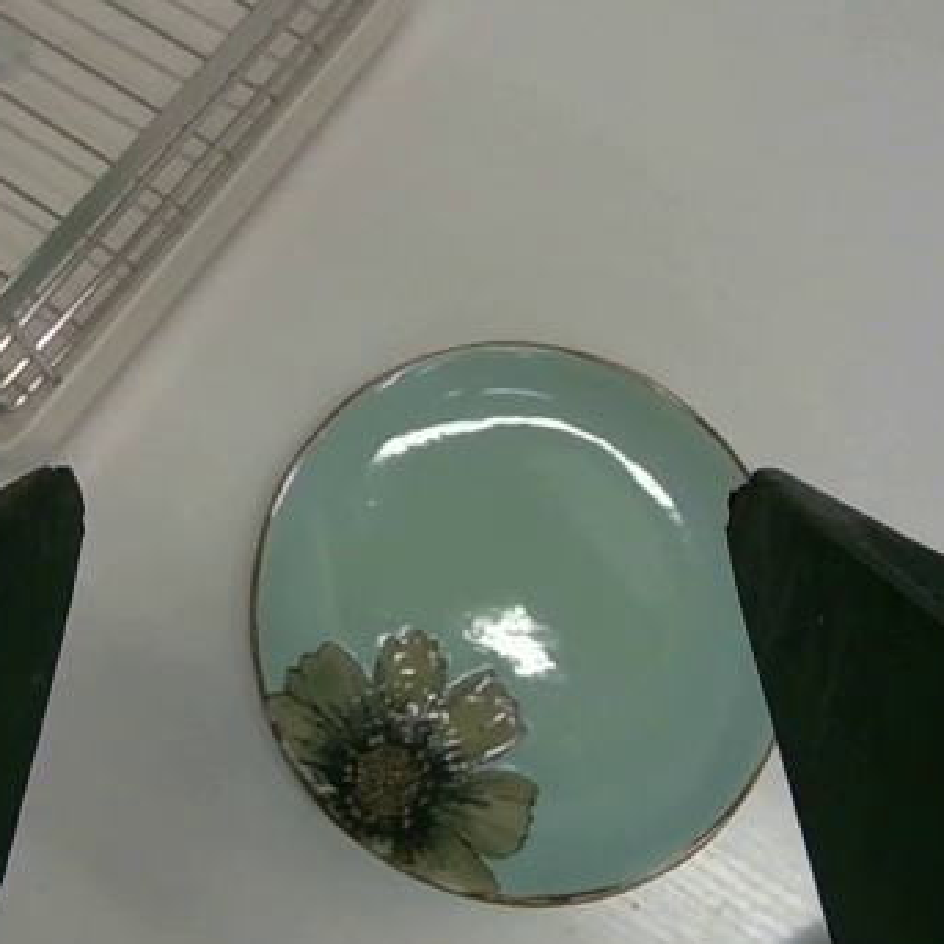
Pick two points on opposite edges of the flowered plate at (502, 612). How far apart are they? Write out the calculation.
True size ≈ 19.7 cm
Edge pixels: (478, 348), (533, 901)
Size in pixels = √((533 - 478)² + (901 - 348)²) = 556 px
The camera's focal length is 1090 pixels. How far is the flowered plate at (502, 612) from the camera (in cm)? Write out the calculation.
Distance from the camera = focal length · true size / size in pixels = 1090 · 19.7 / 556 = 38.6 cm
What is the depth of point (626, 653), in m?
0.397
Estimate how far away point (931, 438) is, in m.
0.432
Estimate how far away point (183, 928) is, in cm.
36.7
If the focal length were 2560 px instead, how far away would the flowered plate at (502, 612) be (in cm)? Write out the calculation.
Distance from the camera = focal length · true size / size in pixels = 2560 · 19.7 / 556 = 90.7 cm
